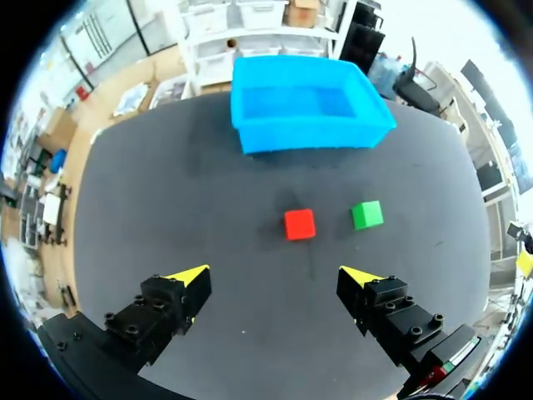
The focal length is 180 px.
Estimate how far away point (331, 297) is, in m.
0.20
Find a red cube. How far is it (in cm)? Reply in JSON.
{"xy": [298, 221], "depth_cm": 19.2}
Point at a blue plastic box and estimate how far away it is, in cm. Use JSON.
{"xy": [293, 102], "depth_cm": 27.5}
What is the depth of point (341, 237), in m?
0.22
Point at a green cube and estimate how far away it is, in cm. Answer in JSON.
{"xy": [367, 216], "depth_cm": 19.8}
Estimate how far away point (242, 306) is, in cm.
18.9
